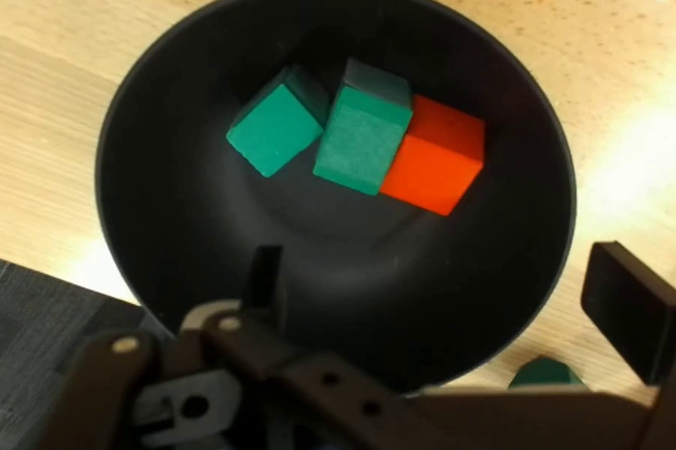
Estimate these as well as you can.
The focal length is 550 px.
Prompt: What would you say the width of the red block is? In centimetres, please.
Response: 3.1 cm.

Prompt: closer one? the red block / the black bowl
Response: The red block.

